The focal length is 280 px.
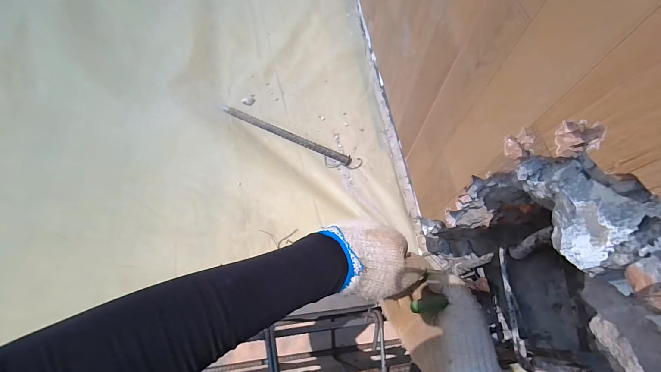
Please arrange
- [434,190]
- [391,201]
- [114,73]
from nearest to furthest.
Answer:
1. [434,190]
2. [391,201]
3. [114,73]

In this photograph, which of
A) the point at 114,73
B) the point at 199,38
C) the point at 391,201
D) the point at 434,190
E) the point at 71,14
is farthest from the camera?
the point at 71,14

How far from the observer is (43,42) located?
0.838m

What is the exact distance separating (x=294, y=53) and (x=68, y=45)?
674mm

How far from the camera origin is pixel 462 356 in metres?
0.284

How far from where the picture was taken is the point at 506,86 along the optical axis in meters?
0.196

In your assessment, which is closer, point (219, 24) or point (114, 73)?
point (114, 73)

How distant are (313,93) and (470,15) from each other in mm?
518

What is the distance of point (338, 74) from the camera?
2.389 ft

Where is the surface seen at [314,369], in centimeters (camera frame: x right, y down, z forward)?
(-3.7, 42.8, 65.6)

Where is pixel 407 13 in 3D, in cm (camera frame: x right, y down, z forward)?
(9.5, -21.0, 34.4)

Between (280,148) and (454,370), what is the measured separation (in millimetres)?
503

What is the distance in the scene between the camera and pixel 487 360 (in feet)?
0.918

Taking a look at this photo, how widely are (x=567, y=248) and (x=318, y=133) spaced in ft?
1.751

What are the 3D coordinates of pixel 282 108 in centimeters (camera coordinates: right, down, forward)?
(-11.6, -18.9, 68.5)

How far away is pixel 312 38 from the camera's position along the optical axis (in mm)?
779

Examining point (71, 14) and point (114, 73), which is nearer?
point (114, 73)

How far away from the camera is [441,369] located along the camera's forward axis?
285 mm

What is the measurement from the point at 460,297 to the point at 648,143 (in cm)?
25.4

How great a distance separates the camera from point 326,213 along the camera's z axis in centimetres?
56.3

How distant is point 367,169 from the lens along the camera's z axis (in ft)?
2.002

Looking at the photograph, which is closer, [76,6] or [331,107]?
[331,107]

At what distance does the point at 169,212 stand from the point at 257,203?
8.05 inches
